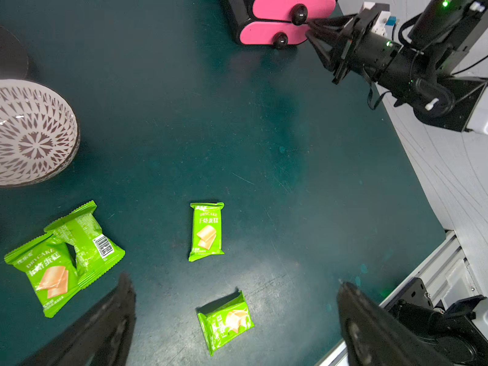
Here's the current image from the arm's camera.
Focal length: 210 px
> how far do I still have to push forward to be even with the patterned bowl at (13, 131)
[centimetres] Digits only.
18.2
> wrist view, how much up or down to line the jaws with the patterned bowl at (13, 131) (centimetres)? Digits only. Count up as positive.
2.2
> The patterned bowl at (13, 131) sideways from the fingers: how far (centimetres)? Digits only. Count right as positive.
-27.1
